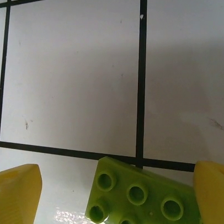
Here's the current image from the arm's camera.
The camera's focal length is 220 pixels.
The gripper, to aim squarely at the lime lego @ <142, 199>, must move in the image down.
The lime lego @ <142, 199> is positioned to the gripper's right.
